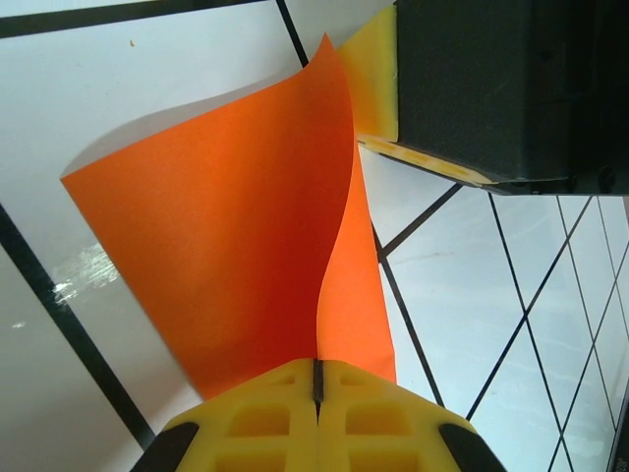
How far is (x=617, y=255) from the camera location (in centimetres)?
39.7

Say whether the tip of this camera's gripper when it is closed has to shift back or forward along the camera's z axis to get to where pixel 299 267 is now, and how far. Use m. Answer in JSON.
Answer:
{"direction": "forward", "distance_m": 0.028}

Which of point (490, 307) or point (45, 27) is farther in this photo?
point (490, 307)

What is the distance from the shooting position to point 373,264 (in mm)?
144

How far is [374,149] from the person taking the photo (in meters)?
0.146

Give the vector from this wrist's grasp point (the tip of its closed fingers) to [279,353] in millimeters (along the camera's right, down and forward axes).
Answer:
(-11, 0, 23)

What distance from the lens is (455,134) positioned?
10.1cm

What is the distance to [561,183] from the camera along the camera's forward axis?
11.3cm

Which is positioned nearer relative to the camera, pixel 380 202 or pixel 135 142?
pixel 135 142

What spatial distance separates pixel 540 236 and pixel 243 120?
0.232 meters

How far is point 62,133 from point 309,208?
0.222 feet

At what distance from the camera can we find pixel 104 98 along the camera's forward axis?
0.092 meters

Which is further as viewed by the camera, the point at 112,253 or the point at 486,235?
the point at 486,235

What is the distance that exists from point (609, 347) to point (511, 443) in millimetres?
215

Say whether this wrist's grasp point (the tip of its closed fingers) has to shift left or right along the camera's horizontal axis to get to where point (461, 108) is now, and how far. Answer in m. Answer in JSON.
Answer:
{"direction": "right", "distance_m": 0.037}

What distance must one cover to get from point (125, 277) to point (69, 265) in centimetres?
1.2

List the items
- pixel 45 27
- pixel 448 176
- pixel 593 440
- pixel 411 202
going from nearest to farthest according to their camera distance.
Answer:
pixel 45 27, pixel 448 176, pixel 411 202, pixel 593 440

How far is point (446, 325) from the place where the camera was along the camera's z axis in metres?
0.182

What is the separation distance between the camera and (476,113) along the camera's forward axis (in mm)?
99

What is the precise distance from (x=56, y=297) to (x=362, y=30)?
10.1cm

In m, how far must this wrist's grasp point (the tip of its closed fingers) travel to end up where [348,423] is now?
0.028

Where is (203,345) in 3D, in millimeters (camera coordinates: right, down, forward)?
(-29, 29, 103)

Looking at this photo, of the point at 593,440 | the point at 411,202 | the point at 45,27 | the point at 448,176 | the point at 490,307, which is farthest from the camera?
the point at 593,440

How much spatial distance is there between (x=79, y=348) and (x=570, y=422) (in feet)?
1.070

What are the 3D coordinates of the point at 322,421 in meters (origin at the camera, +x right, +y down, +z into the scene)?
(0.002, 0.030, 0.063)

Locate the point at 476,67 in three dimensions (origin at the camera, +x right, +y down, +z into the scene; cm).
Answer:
(4.1, -4.3, 9.7)

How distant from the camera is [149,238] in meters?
0.097
